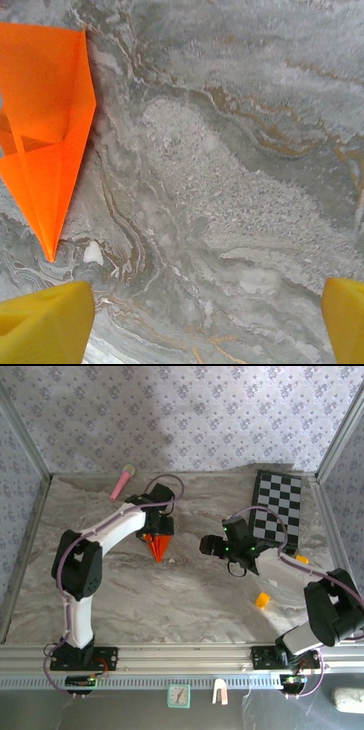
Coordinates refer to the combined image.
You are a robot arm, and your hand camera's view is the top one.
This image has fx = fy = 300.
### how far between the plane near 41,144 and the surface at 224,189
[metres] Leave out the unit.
0.17

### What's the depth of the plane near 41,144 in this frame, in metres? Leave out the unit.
0.26

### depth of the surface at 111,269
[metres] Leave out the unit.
0.23

